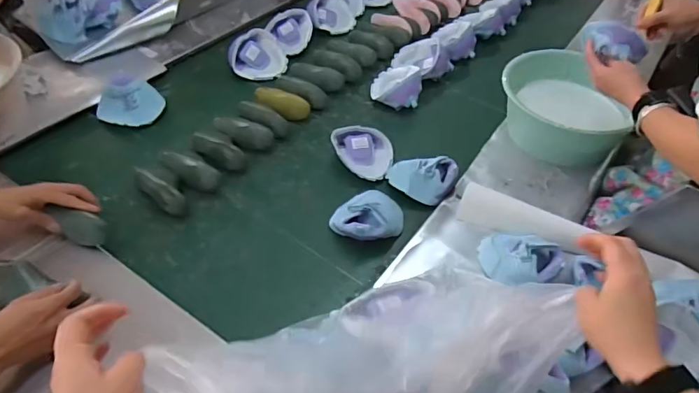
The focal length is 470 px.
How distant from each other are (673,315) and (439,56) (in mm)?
815

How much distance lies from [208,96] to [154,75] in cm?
12.9

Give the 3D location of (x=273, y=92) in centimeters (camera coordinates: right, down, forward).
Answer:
(-17.2, -23.8, 111.1)

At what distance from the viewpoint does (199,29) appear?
1.339 m

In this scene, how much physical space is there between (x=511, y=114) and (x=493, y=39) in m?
0.458

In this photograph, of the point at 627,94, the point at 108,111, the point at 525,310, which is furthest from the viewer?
the point at 108,111

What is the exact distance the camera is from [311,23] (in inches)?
51.11

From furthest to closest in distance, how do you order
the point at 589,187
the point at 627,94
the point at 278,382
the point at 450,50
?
the point at 450,50
the point at 589,187
the point at 627,94
the point at 278,382

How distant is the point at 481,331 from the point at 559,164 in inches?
25.85

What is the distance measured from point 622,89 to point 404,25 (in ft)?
2.389

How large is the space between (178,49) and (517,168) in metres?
0.912

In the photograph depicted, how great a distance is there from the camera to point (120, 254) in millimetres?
846

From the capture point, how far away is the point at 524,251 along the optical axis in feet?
2.493

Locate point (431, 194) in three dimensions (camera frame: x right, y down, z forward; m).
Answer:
(0.164, -0.004, 0.921)

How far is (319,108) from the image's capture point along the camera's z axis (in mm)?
1155

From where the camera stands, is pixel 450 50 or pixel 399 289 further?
pixel 450 50

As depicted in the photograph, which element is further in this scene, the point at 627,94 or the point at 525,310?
the point at 627,94

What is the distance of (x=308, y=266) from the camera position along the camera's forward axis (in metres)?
0.866

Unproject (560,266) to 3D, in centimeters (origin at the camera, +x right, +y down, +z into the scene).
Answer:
(33.9, 11.3, 72.5)

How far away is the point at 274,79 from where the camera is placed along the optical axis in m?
1.210

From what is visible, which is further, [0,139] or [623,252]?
[0,139]

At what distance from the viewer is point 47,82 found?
1.151m

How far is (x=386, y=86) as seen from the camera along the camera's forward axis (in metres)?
1.173
